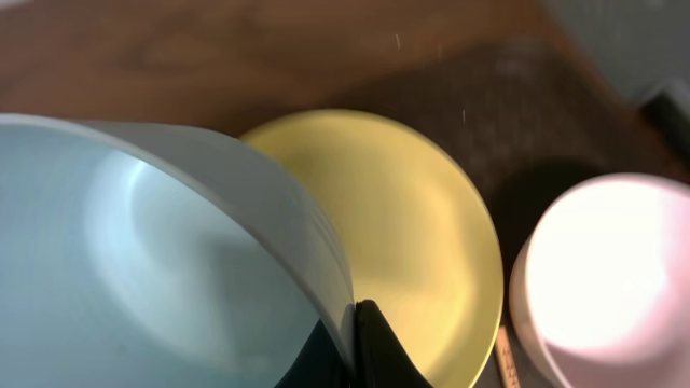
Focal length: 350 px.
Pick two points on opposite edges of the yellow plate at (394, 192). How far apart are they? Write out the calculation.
True size ≈ 16.1 cm
Opposite edges: (322, 111), (490, 349)
Size in the image = sqrt((490 - 322)^2 + (349 - 111)^2) = 291 px
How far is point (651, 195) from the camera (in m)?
0.17
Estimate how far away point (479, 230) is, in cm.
19.4
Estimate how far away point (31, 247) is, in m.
0.11
